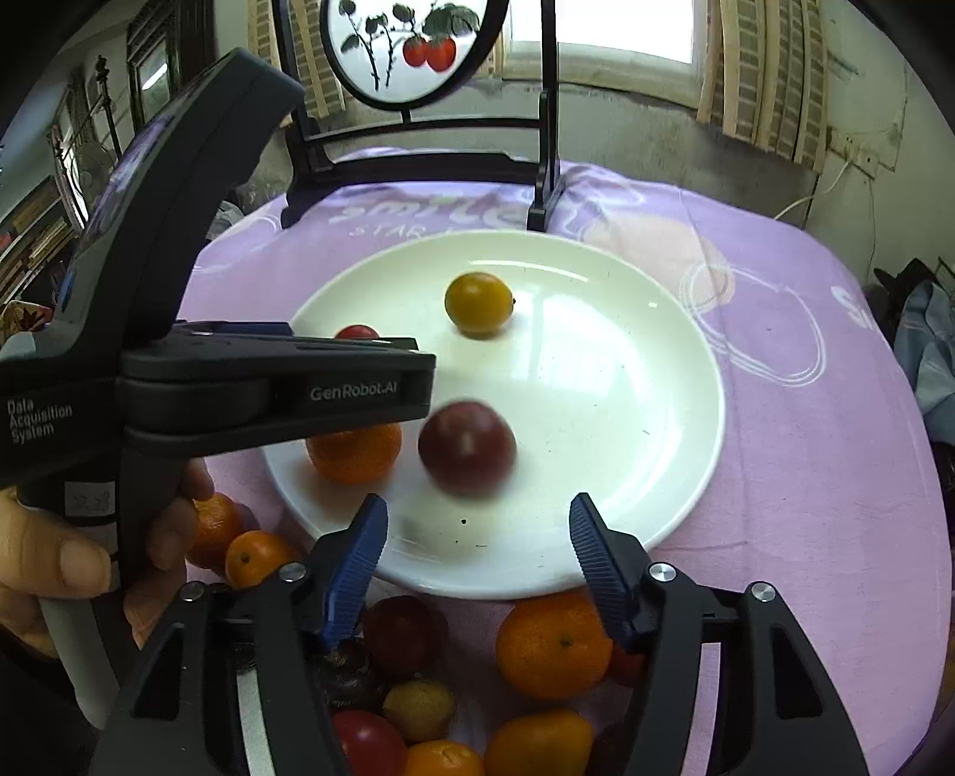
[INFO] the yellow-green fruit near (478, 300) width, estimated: 4.0 cm
